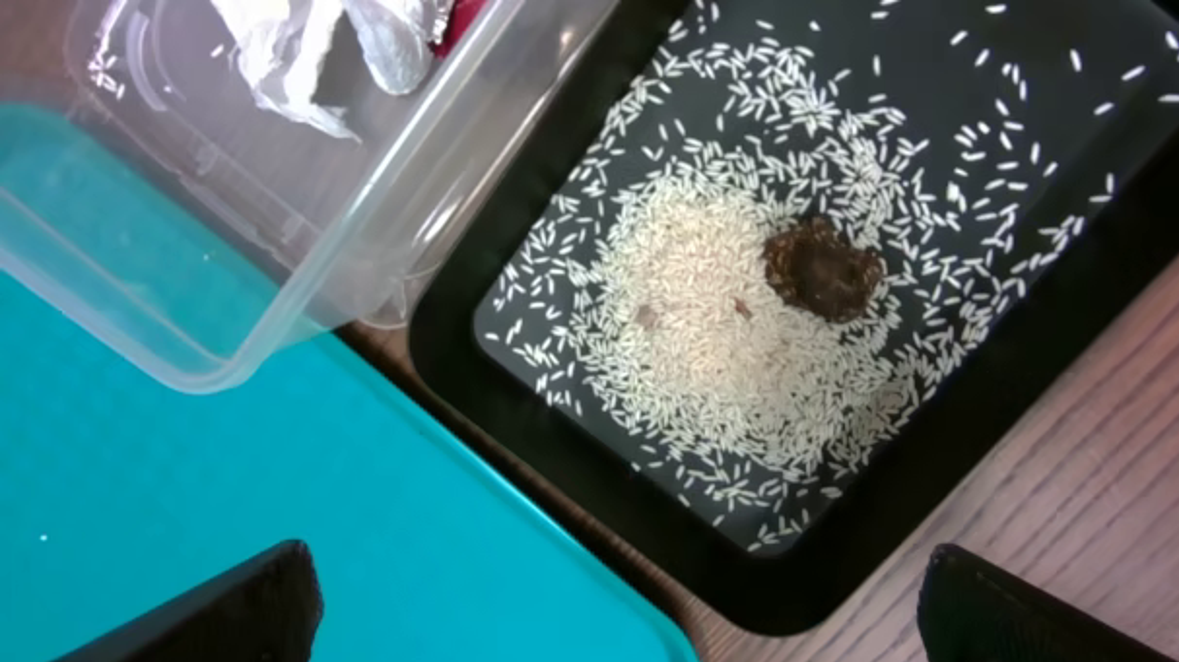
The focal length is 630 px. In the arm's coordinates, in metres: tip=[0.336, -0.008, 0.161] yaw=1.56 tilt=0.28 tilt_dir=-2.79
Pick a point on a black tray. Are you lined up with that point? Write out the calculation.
Black tray: at (774, 593)
Where the gripper would land: (659, 366)
Gap right in the image ≈ 0.049 m
Gap up in the image ≈ -0.092 m
Image right, in the arm's axes = (cos(yaw), sin(yaw)) = (cos(1.56), sin(1.56)) = (0.011, 1.000)
Image up, in the arm's axes = (-sin(yaw), cos(yaw)) = (-1.000, 0.011)
Move = gap right × image right + gap up × image up = 0.049 × (0.011, 1.000) + (-0.092) × (-1.000, 0.011) = (0.093, 0.048) m
Target = tip + move = (0.336, -0.008) + (0.093, 0.048) = (0.429, 0.040) m
Distance to move = √(0.093² + 0.048²) = 0.105 m
Lined up (within 0.02 m)? 0.105 ≥ 0.02, so no
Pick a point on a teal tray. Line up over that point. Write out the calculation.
Teal tray: at (162, 482)
Where the gripper would land: (659, 366)
Gap right in the image ≈ -0.235 m
Gap up in the image ≈ -0.065 m
Image right, in the arm's axes = (cos(yaw), sin(yaw)) = (cos(1.56), sin(1.56)) = (0.011, 1.000)
Image up, in the arm's axes = (-sin(yaw), cos(yaw)) = (-1.000, 0.011)
Move = gap right × image right + gap up × image up = -0.235 × (0.011, 1.000) + (-0.065) × (-1.000, 0.011) = (0.062, -0.236) m
Target = tip + move = (0.336, -0.008) + (0.062, -0.236) = (0.398, -0.244) m
Distance to move = √(0.062² + (-0.236)²) = 0.244 m
Lined up to begin with (within 0.02 m)? 0.244 ≥ 0.02, so no
